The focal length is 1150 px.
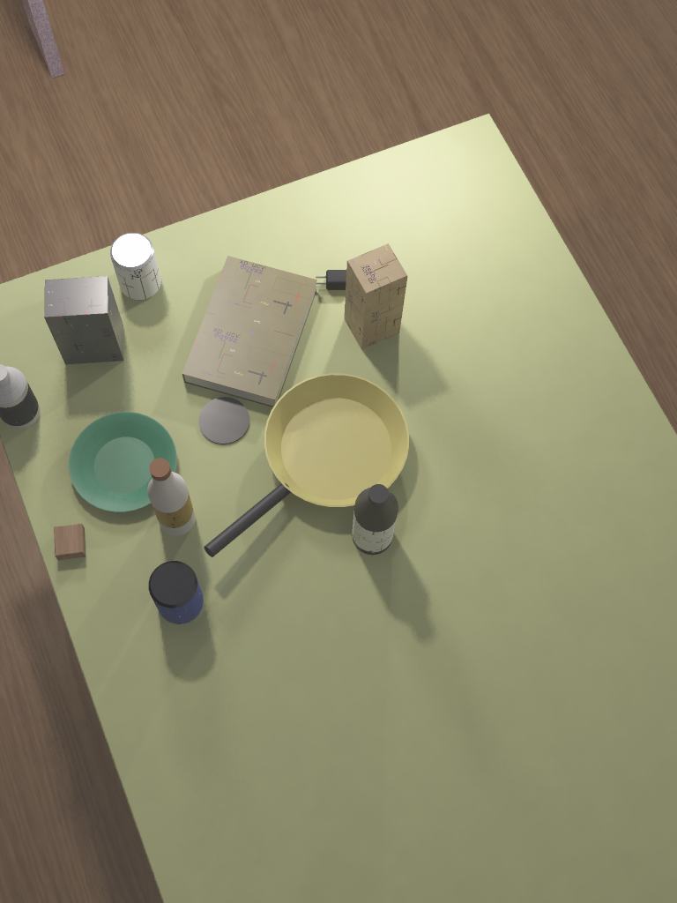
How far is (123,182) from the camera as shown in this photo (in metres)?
3.053

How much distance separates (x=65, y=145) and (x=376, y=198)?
1.300m

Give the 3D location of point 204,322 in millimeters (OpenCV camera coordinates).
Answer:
(-232, -223, 1992)

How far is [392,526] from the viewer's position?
5.846ft

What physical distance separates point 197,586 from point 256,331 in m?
0.482

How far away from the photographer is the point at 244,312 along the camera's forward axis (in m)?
2.001

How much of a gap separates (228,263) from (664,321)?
1356 mm

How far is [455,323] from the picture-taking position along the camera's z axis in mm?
2040

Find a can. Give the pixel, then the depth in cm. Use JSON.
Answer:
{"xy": [175, 592], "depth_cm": 173.4}

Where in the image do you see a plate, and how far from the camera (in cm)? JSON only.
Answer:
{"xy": [119, 459], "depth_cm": 192.6}

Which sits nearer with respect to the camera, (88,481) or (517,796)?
(517,796)

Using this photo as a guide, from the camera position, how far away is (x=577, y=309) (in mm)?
2055

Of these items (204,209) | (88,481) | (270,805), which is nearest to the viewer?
(270,805)

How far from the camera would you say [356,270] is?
6.070ft

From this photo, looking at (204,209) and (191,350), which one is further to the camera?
(204,209)

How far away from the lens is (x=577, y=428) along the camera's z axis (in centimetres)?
196.8

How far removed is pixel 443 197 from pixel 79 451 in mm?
815

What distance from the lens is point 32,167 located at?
306.5 cm

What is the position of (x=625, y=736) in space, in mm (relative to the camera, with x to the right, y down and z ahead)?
(442, 439, 1775)
